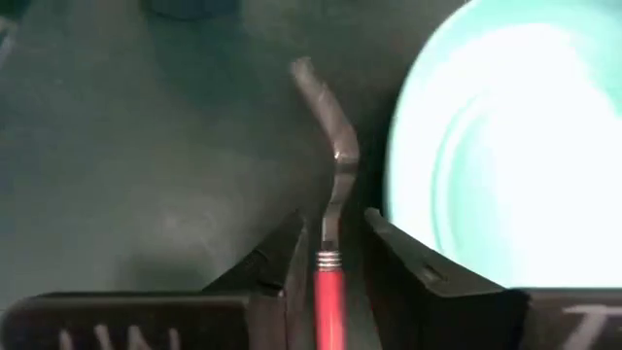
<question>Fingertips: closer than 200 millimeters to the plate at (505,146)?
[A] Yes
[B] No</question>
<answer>[A] Yes</answer>
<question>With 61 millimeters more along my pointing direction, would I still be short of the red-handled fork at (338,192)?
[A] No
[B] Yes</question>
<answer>[A] No</answer>
